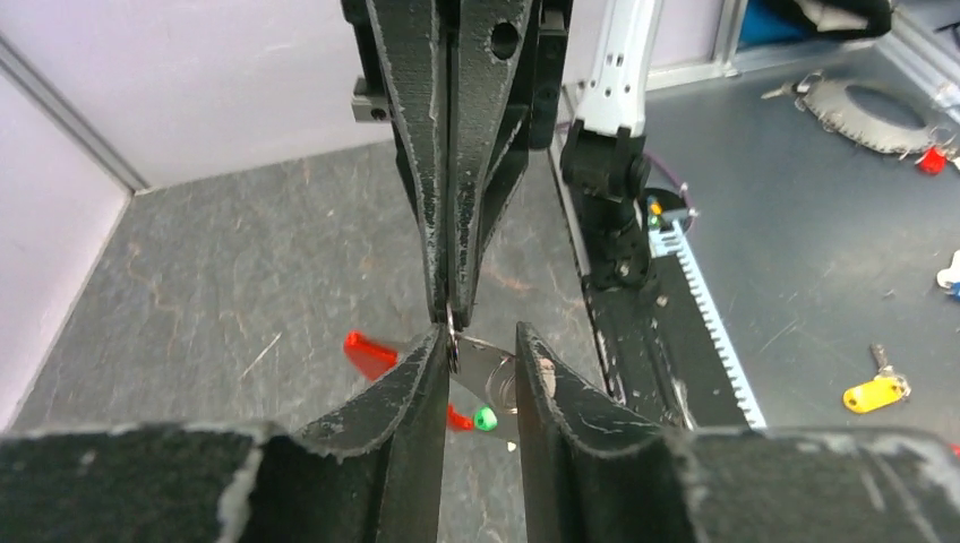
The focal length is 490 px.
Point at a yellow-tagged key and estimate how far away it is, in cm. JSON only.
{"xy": [881, 390], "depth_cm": 43.3}
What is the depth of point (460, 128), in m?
0.133
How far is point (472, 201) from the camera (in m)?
0.138
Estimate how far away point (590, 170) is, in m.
0.495
